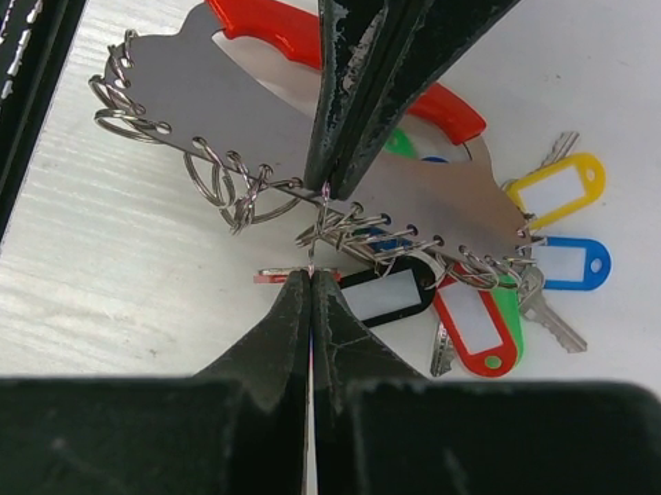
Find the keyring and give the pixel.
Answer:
[280,116]

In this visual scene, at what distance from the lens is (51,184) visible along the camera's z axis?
197mm

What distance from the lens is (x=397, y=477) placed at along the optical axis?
0.101ft

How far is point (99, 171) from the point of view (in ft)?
0.653

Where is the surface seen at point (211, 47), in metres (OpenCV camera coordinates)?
(-0.037, -0.062, 0.163)

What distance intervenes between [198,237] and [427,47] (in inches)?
5.14

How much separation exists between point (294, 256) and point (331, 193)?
0.071m

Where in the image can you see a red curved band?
[271, 24]

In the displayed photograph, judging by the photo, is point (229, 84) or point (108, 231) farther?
point (108, 231)

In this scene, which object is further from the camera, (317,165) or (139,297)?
(139,297)

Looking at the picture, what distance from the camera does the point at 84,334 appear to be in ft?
0.653

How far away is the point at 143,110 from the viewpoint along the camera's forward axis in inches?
5.54

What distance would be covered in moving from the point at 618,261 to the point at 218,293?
0.169 metres

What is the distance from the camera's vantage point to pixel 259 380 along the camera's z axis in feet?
0.251

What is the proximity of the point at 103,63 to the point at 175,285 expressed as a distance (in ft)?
0.291

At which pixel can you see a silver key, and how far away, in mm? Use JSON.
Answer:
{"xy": [554, 322], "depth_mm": 227}

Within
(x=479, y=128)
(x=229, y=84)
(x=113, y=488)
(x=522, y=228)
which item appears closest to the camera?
(x=113, y=488)

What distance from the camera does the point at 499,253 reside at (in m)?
0.181

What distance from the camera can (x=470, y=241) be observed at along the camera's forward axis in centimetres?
17.7

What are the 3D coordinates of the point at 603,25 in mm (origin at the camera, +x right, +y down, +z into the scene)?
(119, -97, 230)
